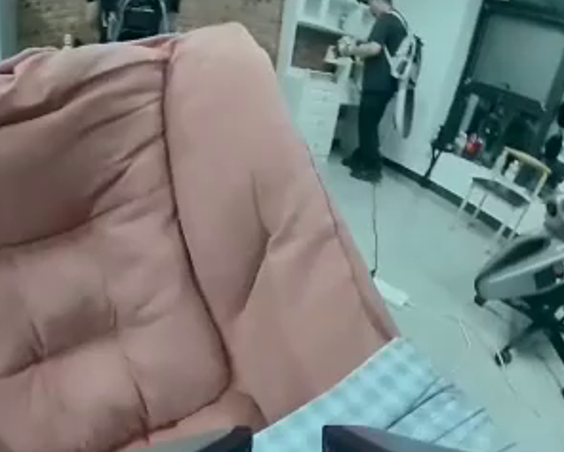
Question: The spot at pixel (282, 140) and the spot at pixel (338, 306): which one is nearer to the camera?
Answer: the spot at pixel (338, 306)

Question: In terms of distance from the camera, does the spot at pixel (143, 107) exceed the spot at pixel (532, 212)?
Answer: no

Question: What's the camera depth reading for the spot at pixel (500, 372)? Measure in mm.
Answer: 905 millimeters

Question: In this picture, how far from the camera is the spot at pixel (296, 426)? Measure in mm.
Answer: 211 millimeters

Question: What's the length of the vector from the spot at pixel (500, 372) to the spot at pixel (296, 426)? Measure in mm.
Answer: 1194 millimeters

